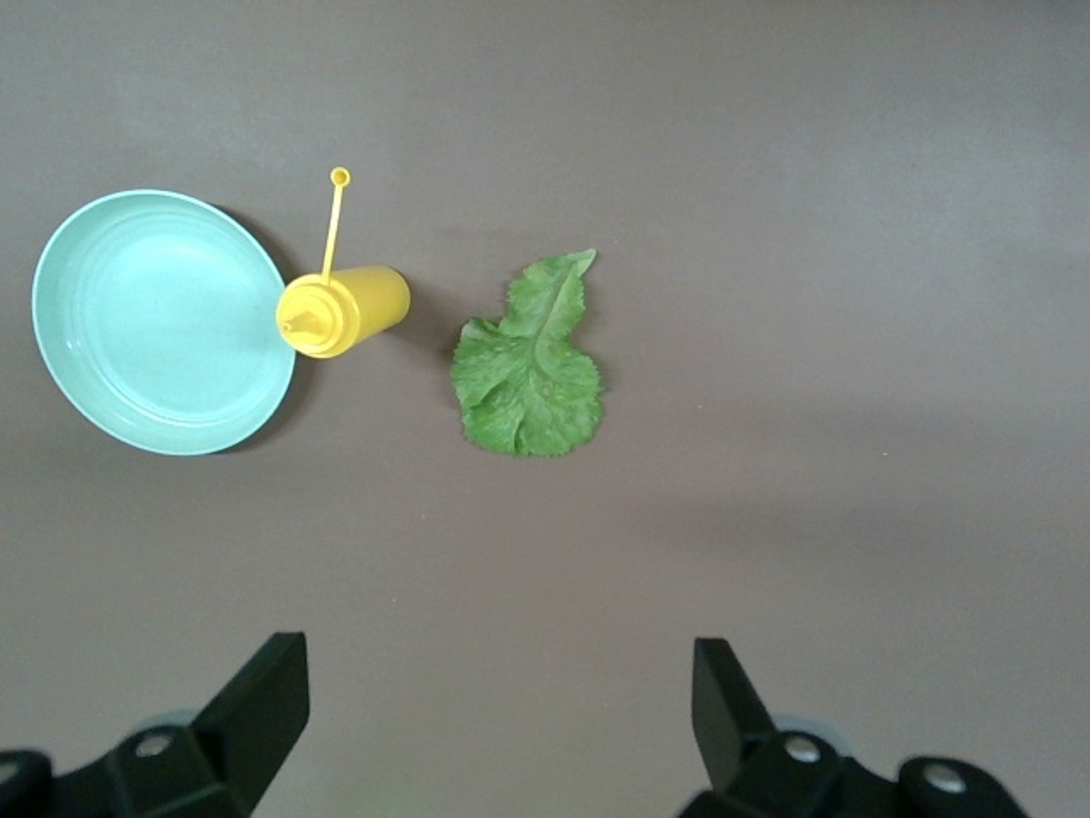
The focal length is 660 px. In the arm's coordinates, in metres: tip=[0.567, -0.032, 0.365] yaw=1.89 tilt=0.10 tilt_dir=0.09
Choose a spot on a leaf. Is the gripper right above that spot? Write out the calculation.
Leaf: pixel (528, 387)
Where the gripper would land: (541, 390)
Error right in the image ~ -0.010 m
Error up in the image ~ 0.002 m
Image right, in the arm's axes = (cos(yaw), sin(yaw)) = (cos(1.89), sin(1.89)) = (-0.314, 0.949)
Image up, in the arm's axes = (-sin(yaw), cos(yaw)) = (-0.949, -0.314)
Move = error right * image right + error up * image up = -0.010 * (-0.314, 0.949) + 0.002 * (-0.949, -0.314) = (0.001, -0.010) m
Goal = tip + move = (0.567, -0.032) + (0.001, -0.010) = (0.568, -0.042) m
Distance to move = sqrt(0.001**2 + (-0.010)**2) = 0.010 m
Lined up (within 0.02 m)? 0.010 < 0.02, so yes
